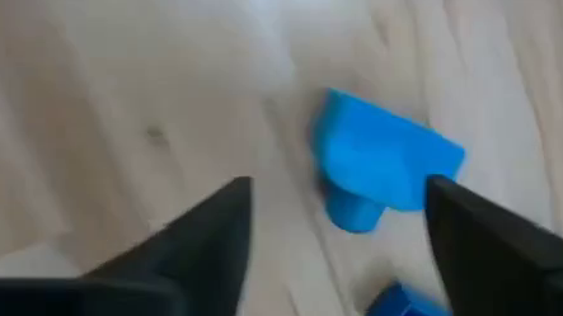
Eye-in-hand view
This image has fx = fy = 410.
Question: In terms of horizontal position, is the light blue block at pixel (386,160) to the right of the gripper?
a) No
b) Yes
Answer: b

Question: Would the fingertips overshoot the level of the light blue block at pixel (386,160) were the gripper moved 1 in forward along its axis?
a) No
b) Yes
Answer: a

